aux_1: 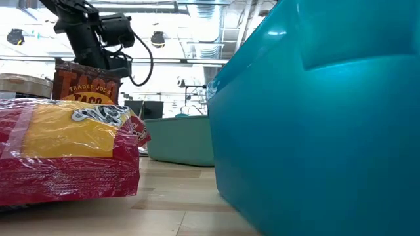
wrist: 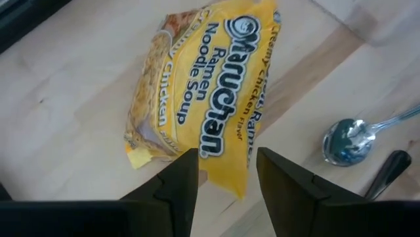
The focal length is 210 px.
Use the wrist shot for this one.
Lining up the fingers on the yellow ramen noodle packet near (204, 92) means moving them 0.6 inches to the left and 1.1 inches up.
